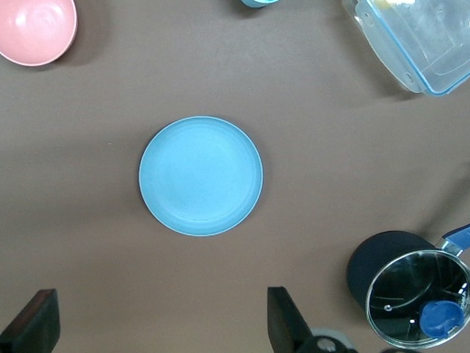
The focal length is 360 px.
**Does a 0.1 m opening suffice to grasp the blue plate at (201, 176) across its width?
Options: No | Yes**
No

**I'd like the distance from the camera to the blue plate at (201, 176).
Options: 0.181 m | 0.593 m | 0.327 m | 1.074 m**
0.593 m

